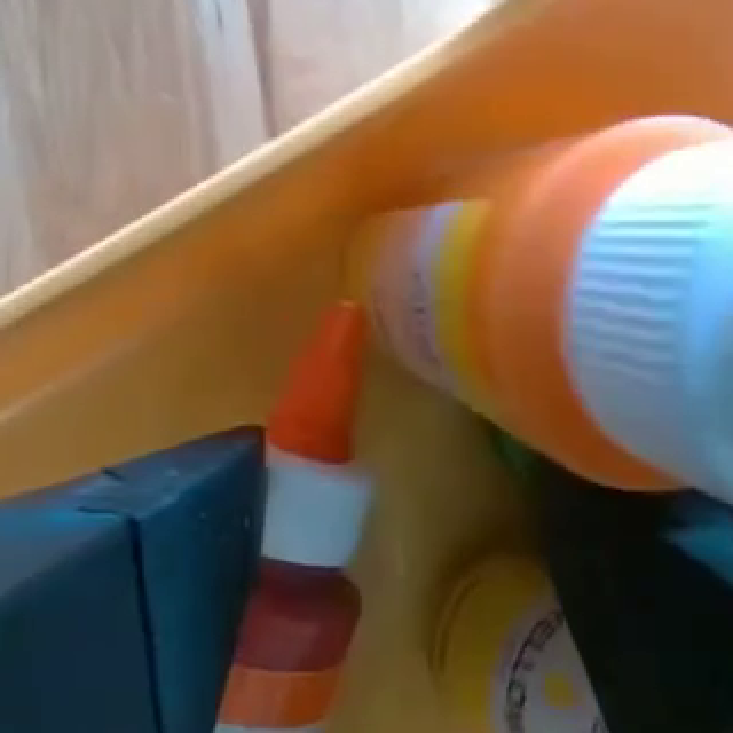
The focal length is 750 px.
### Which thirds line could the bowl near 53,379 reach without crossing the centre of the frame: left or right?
Left.

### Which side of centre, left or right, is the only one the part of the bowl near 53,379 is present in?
Left.

